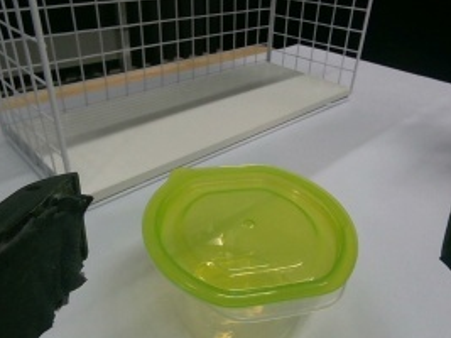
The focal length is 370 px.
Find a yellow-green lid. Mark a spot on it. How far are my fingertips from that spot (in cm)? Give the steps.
Where the fingertips would meet: pixel (263, 196), depth ≈ 11.2 cm
Yellow-green lid: pixel (250, 247), depth ≈ 17.1 cm
Forward = object depth - fingertip depth = 17.1 - 11.2 = 5.9 cm
Right of the fingertips ≈ 0.0 cm
Down from the fingertips ≈ 2.7 cm
Total distance = √(forward² + right² + down²) = √(5.9² + 0.0² + 2.7²) = 6.5 cm
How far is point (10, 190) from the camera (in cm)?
29.0
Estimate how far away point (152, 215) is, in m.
0.18
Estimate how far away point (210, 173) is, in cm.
21.2
